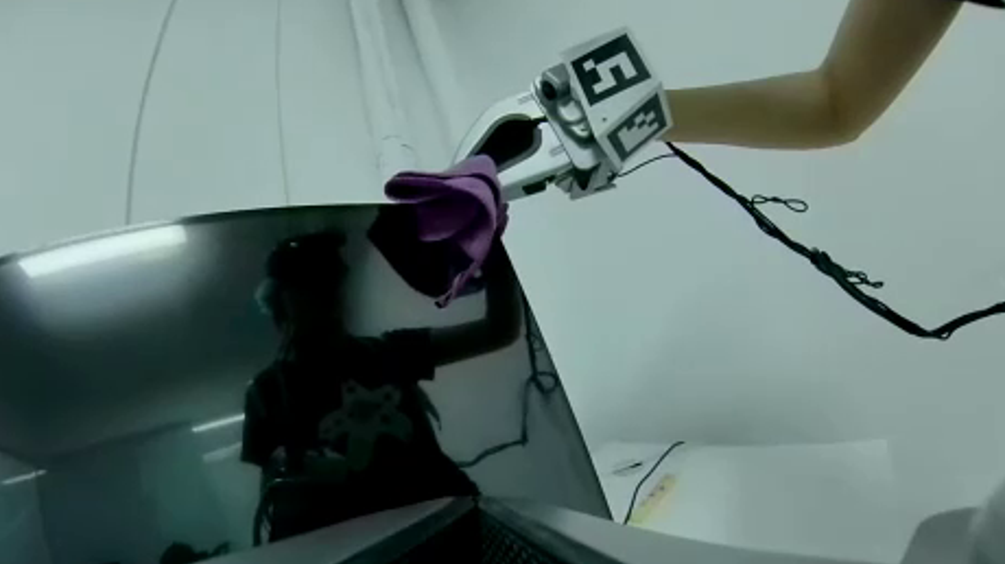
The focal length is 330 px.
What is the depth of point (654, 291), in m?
0.71
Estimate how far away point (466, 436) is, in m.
0.23
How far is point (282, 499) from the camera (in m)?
0.16
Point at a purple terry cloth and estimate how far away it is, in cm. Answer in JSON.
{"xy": [459, 208], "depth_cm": 27.6}
